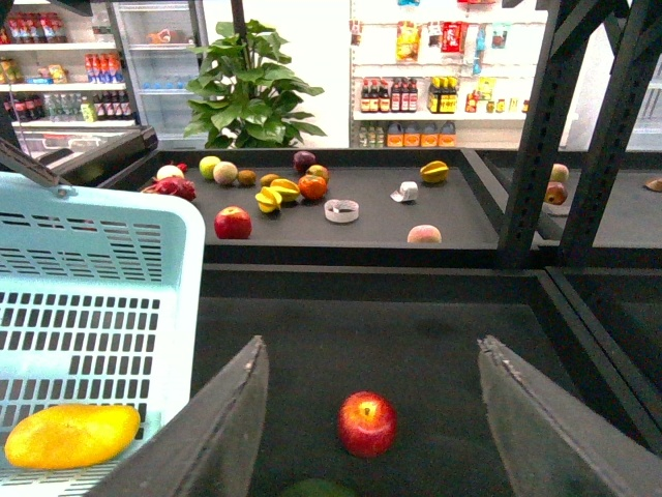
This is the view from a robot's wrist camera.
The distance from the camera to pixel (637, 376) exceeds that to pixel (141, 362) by 94 millimetres.
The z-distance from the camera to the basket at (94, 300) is 502 millimetres.
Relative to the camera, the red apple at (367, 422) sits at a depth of 528 millimetres.
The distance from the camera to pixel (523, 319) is 774 millimetres.
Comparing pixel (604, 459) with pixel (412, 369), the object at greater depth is pixel (412, 369).
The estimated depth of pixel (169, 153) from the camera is 1586 millimetres.
